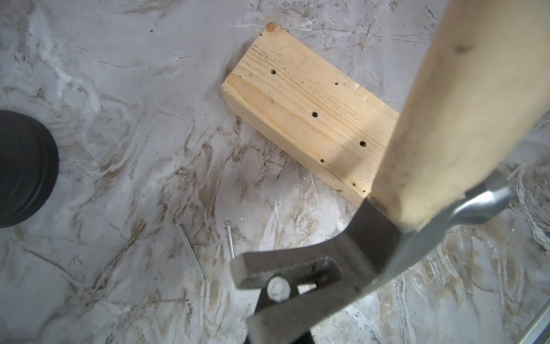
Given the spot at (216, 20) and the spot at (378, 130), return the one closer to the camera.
the spot at (378, 130)
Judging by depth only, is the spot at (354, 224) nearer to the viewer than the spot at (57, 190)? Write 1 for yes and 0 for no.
1
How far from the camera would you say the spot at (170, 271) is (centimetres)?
19.2 cm
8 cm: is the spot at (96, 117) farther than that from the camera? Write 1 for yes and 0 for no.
1
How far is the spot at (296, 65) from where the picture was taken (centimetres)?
17.3 cm
